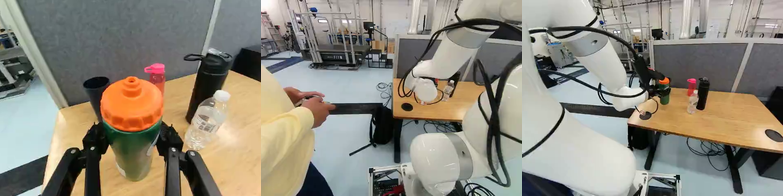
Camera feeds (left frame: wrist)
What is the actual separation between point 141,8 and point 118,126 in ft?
1.816

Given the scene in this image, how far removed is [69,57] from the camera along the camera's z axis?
484 millimetres

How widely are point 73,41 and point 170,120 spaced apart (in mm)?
504

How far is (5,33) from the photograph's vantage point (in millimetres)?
3196

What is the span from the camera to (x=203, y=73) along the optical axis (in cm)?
31.5

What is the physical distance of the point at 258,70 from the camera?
0.723m

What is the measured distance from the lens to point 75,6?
1.329 feet

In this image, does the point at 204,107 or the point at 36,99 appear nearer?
the point at 204,107

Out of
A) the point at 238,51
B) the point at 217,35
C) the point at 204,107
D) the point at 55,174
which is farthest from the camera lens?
the point at 238,51

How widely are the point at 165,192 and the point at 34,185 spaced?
4.425 feet

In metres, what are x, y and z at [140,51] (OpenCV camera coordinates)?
(0.051, -0.233, 0.579)

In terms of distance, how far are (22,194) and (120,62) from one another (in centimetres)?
129.6

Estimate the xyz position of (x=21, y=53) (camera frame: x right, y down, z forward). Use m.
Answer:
(-1.926, -0.783, 1.992)

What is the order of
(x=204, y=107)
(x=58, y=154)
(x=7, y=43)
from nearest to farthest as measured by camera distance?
(x=204, y=107), (x=58, y=154), (x=7, y=43)

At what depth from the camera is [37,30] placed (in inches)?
15.86

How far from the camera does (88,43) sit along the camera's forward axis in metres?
0.479

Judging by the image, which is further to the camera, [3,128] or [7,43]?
[7,43]

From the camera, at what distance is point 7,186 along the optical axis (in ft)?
3.007

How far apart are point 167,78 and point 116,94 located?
2.260ft

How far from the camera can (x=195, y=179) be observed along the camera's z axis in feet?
0.327

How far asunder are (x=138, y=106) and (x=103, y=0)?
50.3 cm

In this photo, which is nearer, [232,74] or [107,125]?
[107,125]

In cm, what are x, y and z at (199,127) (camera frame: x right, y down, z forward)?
(18.3, 7.8, 29.3)
